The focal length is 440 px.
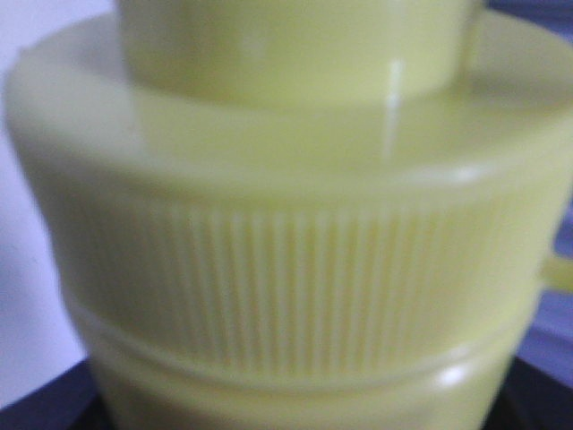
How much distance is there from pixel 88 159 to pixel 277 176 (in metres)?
0.097

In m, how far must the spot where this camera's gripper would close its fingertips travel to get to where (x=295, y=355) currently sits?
0.017

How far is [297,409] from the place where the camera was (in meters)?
0.133

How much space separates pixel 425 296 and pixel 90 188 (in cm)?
9.8

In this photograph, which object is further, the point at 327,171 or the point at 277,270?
the point at 327,171

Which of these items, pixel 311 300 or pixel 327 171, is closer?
pixel 311 300

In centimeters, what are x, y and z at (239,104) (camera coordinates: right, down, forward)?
(-2.2, -4.9, 21.7)

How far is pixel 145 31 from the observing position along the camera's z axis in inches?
9.38

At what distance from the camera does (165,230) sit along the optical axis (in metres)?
0.135

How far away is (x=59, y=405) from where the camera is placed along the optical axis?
6.7 cm

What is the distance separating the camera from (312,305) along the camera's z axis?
0.129 m

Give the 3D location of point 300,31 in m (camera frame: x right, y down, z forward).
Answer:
(0.008, -0.084, 0.215)

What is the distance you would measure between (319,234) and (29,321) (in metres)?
0.261

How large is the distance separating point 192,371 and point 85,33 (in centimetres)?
24.6

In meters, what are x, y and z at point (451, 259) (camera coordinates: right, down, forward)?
(0.055, 0.018, 0.144)

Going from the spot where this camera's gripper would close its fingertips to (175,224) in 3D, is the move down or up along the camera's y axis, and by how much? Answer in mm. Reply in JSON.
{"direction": "up", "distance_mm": 27}

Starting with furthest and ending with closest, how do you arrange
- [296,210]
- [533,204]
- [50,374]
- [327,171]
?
[50,374]
[533,204]
[327,171]
[296,210]

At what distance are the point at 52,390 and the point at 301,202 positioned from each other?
0.199 feet

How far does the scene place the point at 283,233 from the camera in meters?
0.093

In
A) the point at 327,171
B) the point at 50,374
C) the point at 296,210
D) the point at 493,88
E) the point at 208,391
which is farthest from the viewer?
the point at 50,374

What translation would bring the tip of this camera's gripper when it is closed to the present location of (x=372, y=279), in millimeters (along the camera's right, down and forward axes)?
(22, -11, 6)

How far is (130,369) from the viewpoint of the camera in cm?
7.8

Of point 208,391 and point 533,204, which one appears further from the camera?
point 533,204

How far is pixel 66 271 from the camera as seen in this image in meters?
0.189

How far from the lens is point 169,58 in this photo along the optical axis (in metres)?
0.231

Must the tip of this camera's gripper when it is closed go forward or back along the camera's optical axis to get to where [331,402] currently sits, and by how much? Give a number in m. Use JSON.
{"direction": "back", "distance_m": 0.017}

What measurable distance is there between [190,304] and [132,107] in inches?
4.37
